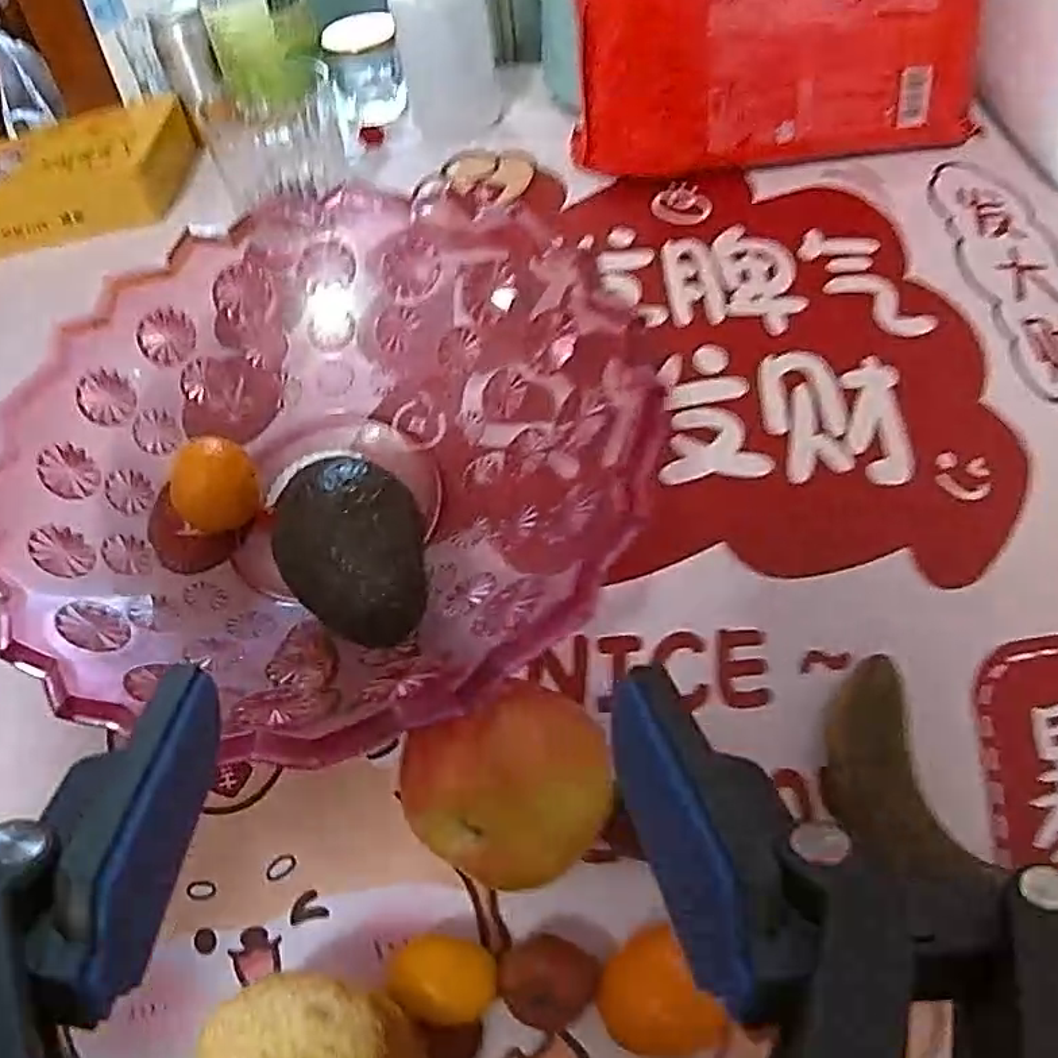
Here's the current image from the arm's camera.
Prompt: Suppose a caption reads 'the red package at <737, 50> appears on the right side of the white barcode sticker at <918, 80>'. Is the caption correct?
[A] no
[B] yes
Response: [A] no

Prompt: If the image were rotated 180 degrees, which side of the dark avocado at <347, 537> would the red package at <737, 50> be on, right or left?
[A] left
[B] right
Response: [A] left

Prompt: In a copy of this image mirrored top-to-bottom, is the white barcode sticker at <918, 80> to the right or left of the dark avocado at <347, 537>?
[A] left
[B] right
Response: [B] right

